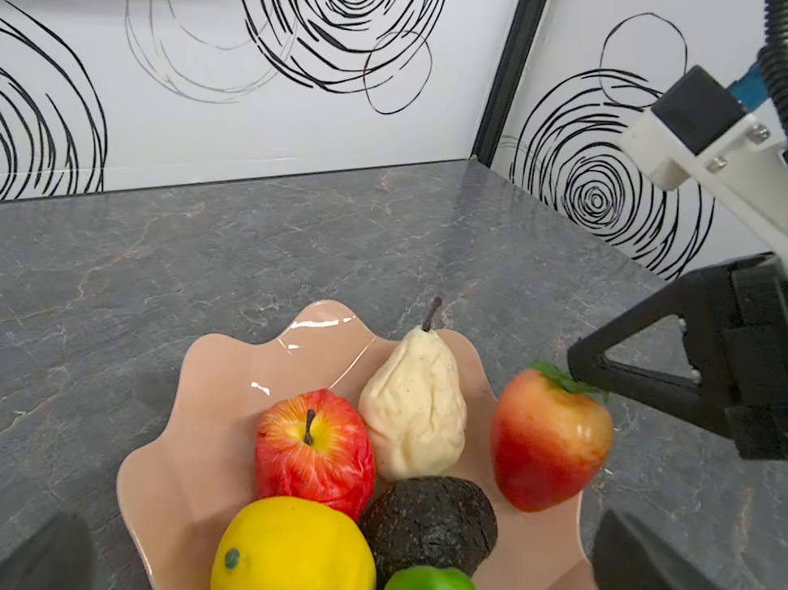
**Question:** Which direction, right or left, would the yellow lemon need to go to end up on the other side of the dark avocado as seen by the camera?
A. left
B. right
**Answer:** B.

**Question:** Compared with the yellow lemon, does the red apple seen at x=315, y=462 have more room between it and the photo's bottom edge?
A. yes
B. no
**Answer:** A.

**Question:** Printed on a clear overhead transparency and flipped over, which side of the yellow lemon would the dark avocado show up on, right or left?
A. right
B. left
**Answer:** B.

